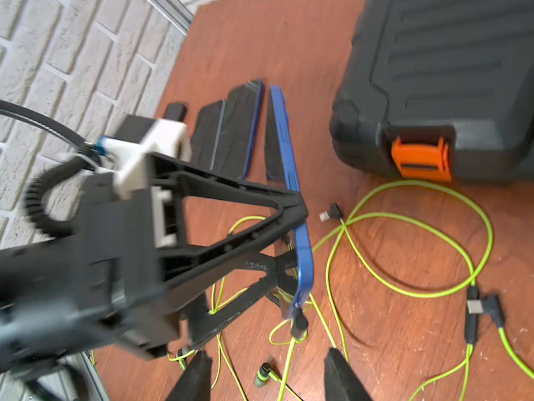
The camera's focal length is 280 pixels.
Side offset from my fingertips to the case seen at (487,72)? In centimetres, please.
12.7 cm right
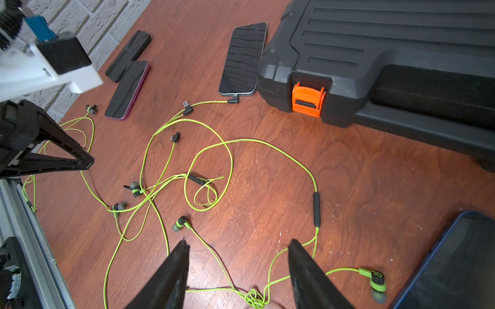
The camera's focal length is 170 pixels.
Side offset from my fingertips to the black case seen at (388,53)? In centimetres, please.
13.7 cm right
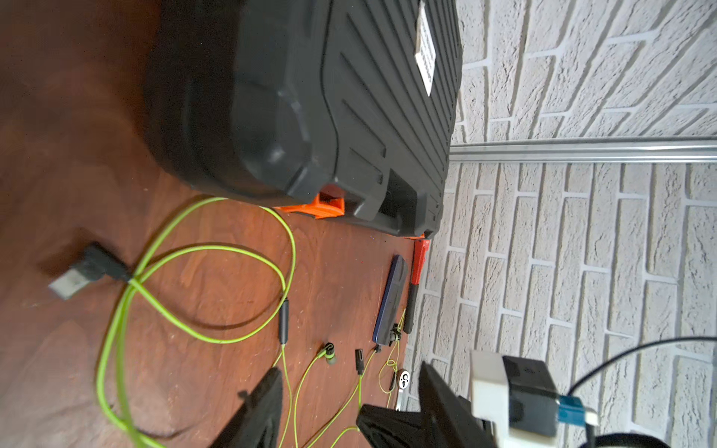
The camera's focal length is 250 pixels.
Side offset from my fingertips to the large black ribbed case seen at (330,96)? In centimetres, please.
1.0 cm left
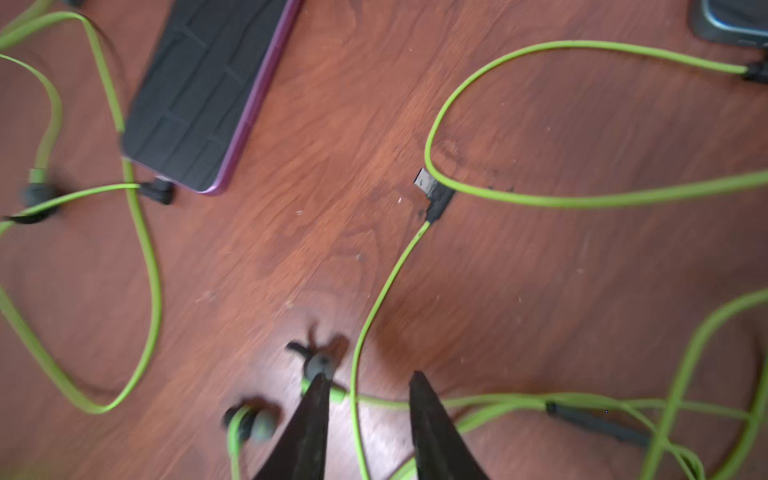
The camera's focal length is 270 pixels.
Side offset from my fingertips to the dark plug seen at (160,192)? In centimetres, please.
11.2 cm left
